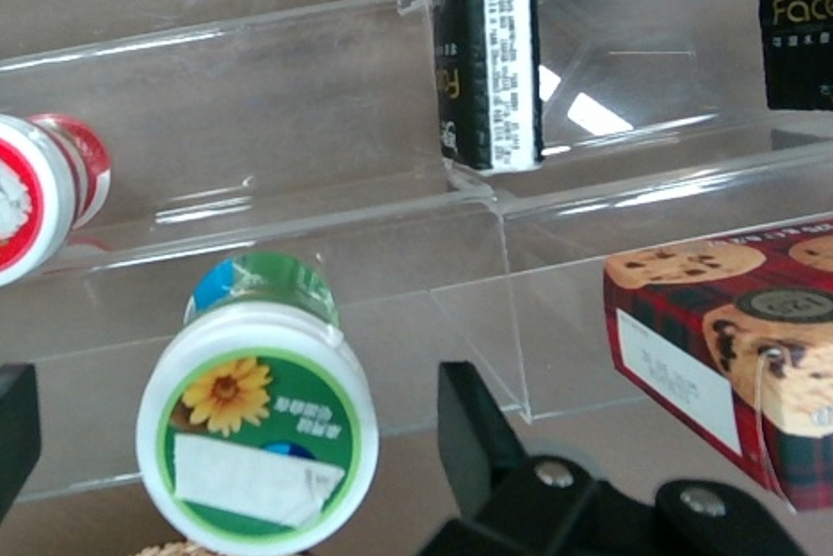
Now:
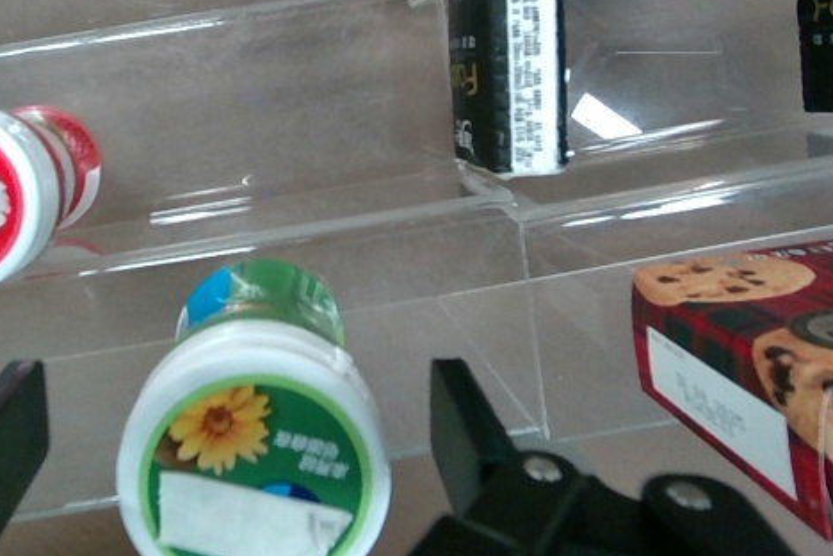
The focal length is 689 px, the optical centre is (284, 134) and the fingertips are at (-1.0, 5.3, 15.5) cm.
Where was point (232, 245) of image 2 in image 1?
[234, 239]
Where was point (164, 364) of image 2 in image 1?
[175, 343]
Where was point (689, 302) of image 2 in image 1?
[652, 284]
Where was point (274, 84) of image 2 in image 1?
[272, 90]
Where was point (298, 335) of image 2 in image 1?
[294, 314]
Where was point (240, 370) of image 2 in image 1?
[243, 344]
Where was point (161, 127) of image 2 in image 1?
[166, 132]
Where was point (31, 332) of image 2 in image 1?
[49, 323]
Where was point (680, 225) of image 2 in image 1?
[649, 215]
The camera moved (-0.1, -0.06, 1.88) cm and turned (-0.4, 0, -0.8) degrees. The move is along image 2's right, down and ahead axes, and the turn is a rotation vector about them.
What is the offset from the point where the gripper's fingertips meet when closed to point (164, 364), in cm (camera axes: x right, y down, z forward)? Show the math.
Match in image 1: (175, 343)
Lens distortion: small
Corrected for the turn = (175, 343) rotated by (0.4, 0, 0.8) degrees = (172, 336)
Disparity in y = 336 - 364 = -28 px
Pixels from centre = 336 - 134 = 202 px
Depth = (focal length * move down - pixels from centre * move ahead) / disparity = (689 * (-0.06) - 202 * 1.88) / (-28) = (-41.34 - 379.76) / (-28) = -421.1 / (-28) = 15.0 cm
Right of the camera = (x - centre x) * depth / focal length = (164 - 284) * 15.0 / 689 = -2.6 cm
Down from the camera = (y - centre y) * depth / focal length = (364 - 134) * 15.0 / 689 = 5.0 cm
Offset = (right, down, depth) - fingertips = (-2.6, 5.0, 15.0) - (-1.0, 5.3, 15.5) = (-1.6, -0.3, -0.5) cm
Between the fingers? yes
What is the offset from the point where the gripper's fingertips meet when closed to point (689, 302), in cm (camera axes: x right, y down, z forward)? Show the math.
Match in image 1: (652, 284)
Lens distortion: small
Corrected for the turn = (652, 284) rotated by (0.4, 0, 0.8) degrees = (649, 284)
Disparity in x = 649 - 689 = -40 px
Pixels from centre = 649 - 284 = 365 px
Depth = (focal length * move right - pixels from centre * move ahead) / disparity = (689 * (-0.1) - 365 * 1.88) / (-40) = (-68.9 - 686.2) / (-40) = -755.1 / (-40) = 18.9 cm
Right of the camera ~ 11.3 cm
Down from the camera ~ 4.6 cm
Offset = (right, down, depth) - fingertips = (11.3, 4.6, 18.9) - (-1.0, 5.3, 15.5) = (12.3, -0.7, 3.4) cm
Between the fingers? no
